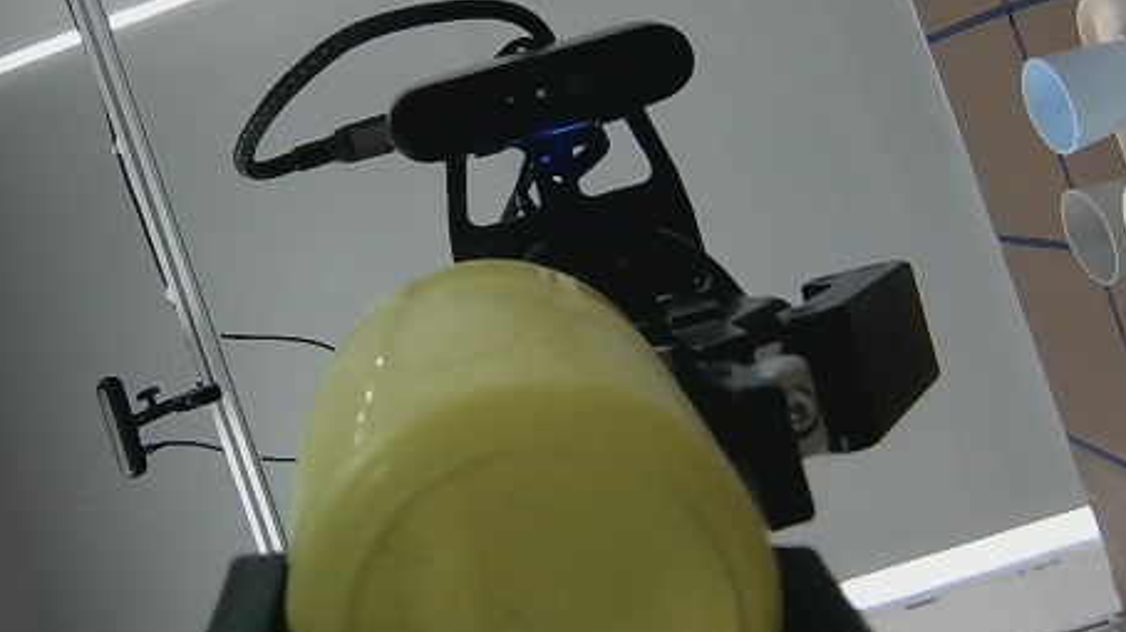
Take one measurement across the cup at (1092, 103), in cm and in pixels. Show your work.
Physical span ≈ 6.7 cm
Edges: (1080, 47), (1099, 137)
Span in pixels = √((1099 − 1080)² + (137 − 47)²) = 92 px
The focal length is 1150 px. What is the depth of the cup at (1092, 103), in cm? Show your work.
Distance from the camera = focal length × physical span / span in pixels = 1150 × 6.7 / 92 = 83.8 cm
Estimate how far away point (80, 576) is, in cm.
247.1
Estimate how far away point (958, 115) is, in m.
1.320
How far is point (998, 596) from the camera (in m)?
2.198
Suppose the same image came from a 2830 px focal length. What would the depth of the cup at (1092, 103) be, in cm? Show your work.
Distance from the camera = focal length × physical span / span in pixels = 2830 × 6.7 / 92 = 206.1 cm
